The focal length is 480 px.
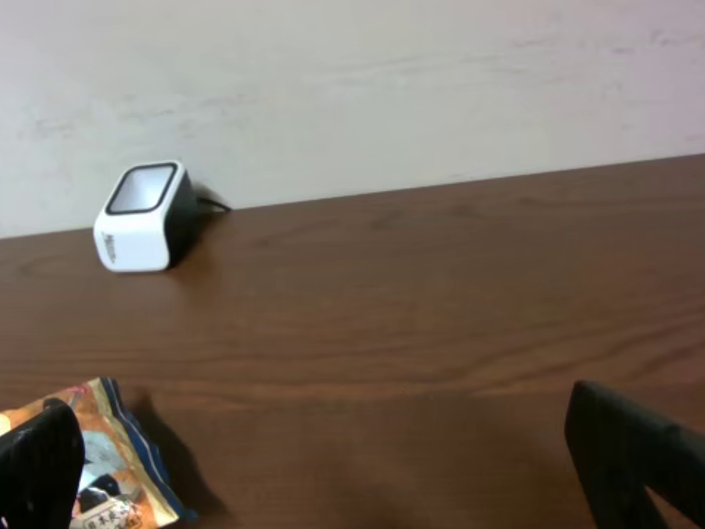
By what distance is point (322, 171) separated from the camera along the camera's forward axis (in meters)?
0.592

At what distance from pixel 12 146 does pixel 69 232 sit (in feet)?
0.430

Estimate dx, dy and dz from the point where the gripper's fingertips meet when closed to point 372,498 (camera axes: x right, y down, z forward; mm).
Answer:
(19, 93, 166)

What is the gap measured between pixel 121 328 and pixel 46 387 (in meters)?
0.079

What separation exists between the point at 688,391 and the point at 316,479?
0.225 metres

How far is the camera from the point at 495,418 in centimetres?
29.7

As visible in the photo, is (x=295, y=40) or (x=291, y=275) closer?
(x=291, y=275)

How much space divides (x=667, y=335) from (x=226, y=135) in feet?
1.573

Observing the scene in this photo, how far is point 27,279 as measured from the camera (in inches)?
20.79

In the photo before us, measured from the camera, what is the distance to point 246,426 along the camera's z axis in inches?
12.30

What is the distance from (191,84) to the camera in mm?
540

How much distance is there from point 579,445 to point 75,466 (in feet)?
0.320

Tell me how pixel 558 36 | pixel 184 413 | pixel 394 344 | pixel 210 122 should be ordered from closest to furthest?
pixel 184 413 → pixel 394 344 → pixel 558 36 → pixel 210 122

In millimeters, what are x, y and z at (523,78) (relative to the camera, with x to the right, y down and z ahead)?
(185, -203, 534)

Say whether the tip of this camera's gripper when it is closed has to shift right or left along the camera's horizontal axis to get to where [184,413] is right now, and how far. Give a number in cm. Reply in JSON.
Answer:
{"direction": "left", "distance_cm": 11.1}

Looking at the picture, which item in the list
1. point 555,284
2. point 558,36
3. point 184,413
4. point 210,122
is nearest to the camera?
point 184,413

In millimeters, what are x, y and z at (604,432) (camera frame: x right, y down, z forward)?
(43, 29, 86)

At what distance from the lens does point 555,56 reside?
523 mm

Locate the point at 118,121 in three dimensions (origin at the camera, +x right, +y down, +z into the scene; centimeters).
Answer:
(-29.0, -17.7, 56.3)

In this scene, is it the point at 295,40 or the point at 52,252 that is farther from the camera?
the point at 52,252

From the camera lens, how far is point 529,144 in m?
0.571

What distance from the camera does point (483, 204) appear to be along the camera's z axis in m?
0.537

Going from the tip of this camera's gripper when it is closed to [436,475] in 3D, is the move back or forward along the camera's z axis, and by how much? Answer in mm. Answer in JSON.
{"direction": "forward", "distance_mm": 175}

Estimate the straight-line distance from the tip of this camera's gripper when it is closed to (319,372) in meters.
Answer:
0.258

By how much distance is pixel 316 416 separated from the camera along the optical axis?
1.029 ft

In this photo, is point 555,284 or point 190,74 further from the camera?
point 190,74

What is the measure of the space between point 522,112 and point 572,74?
0.198 feet
